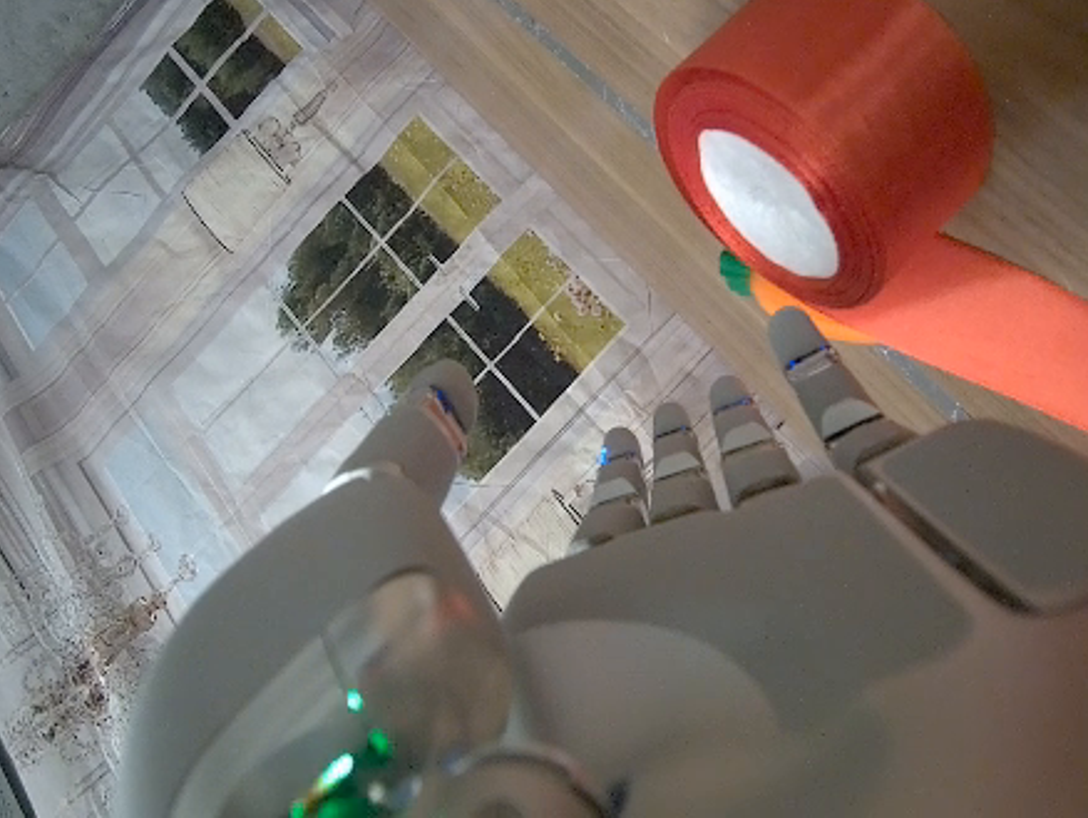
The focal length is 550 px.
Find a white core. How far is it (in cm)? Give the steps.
Position in the image: (761, 197)
Opposite edges: (698, 136), (835, 273)
Size in the image = √((835 - 698)² + (273 - 136)²) = 194 px
True size ≈ 5.9 cm
Depth = focal length · true size / size in the image = 550 · 5.9 / 194 = 16.7 cm
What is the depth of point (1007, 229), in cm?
16.5
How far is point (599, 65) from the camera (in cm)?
30.0
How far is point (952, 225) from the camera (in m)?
0.18
